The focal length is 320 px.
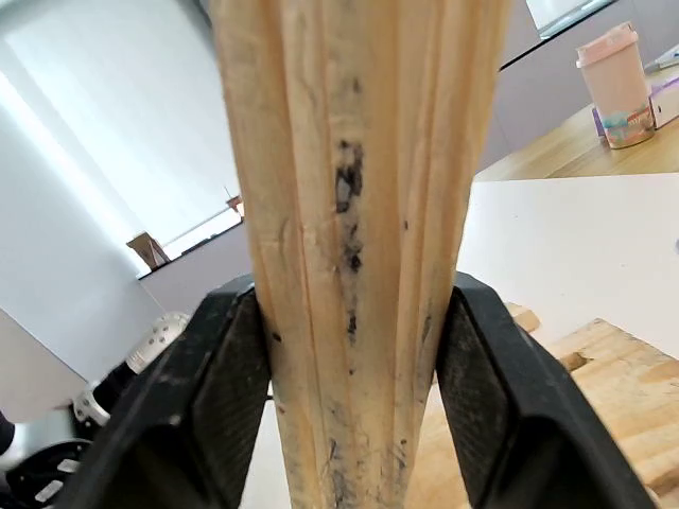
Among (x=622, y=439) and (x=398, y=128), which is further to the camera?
(x=622, y=439)

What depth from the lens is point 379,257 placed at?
0.205ft

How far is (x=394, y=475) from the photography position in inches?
3.77

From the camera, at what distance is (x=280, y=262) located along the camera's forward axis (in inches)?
2.57

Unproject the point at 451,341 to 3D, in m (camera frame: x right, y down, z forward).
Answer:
(0.024, 0.017, 0.071)

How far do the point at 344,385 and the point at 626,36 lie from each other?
0.73 metres

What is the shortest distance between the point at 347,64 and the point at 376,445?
90mm

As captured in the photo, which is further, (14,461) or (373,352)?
(14,461)

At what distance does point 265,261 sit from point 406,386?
4.5 centimetres

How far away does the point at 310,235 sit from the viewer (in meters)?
0.06

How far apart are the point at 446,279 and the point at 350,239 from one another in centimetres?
2.2

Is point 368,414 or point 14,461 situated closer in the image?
point 368,414

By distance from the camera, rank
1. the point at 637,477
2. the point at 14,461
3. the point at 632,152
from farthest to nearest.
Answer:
the point at 632,152 > the point at 14,461 > the point at 637,477

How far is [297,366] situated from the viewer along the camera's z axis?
77mm

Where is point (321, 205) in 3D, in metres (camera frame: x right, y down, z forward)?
(-0.004, -0.011, 0.060)

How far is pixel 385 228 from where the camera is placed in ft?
0.20

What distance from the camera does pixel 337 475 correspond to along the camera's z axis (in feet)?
0.31

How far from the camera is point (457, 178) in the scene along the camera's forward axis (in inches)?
2.39

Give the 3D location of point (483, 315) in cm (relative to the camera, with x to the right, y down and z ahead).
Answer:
(2.7, 1.0, 6.4)

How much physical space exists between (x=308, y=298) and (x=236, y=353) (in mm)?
18

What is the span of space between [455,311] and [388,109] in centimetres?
4.3

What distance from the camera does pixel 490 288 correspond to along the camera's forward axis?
71 mm

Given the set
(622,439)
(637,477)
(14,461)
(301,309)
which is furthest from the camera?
(14,461)
